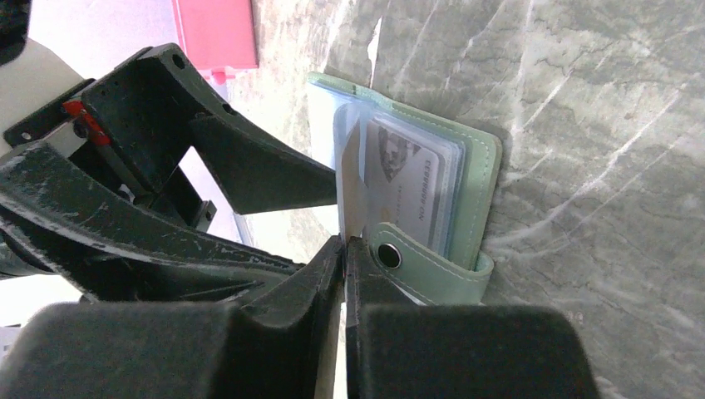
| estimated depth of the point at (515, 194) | 4.5 in. |
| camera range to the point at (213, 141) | 7.3 in. |
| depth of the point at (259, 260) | 5.4 in. |
